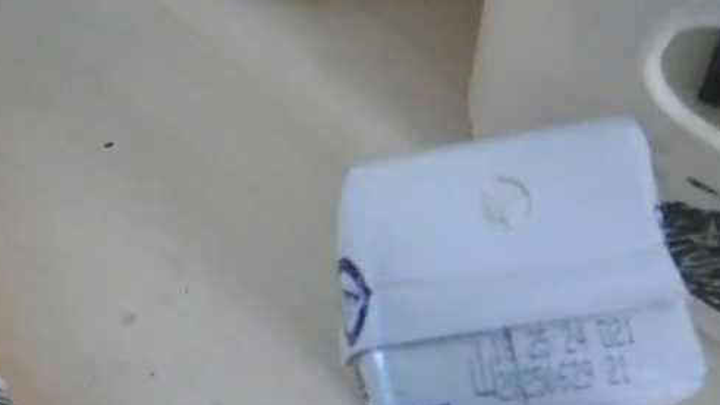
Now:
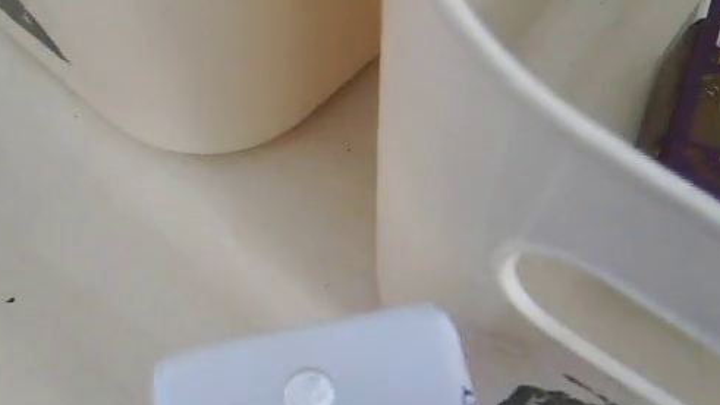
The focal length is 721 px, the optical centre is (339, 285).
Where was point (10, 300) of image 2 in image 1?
[109, 144]
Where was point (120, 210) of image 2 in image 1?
[206, 54]
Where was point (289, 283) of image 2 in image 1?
[378, 126]
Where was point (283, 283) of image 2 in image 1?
[372, 126]
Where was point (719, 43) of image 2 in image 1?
out of view
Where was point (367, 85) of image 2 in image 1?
out of view
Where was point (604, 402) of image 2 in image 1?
out of view
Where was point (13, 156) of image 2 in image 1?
[96, 0]
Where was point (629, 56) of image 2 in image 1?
out of view
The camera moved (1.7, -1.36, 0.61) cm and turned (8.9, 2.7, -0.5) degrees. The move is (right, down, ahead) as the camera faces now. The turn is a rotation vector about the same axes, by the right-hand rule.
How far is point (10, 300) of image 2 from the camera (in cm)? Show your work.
In image 1: (109, 144)
Lens distortion: small
Corrected for the turn = (109, 144) rotated by (-8.9, -2.7, 0.5) degrees = (76, 254)
Shift in x = 76 − 10 = 66 px
Pixels from centre = 76 − 339 = -263 px
Depth = (focal length × move right − pixels from centre × move ahead) / shift = (721 × 1.7 − (-263) × 0.61) / 66 = (1225.7 − (-160.43)) / 66 = 1386.13 / 66 = 21.0 cm
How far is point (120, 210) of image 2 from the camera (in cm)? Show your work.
In image 1: (206, 54)
Lens distortion: small
Corrected for the turn = (206, 54) rotated by (-8.9, -2.7, 0.5) degrees = (178, 170)
Shift in x = 178 − 120 = 58 px
Pixels from centre = 178 − 339 = -161 px
Depth = (focal length × move right − pixels from centre × move ahead) / shift = (721 × 1.7 − (-161) × 0.61) / 58 = (1225.7 − (-98.21)) / 58 = 1323.91 / 58 = 22.8 cm
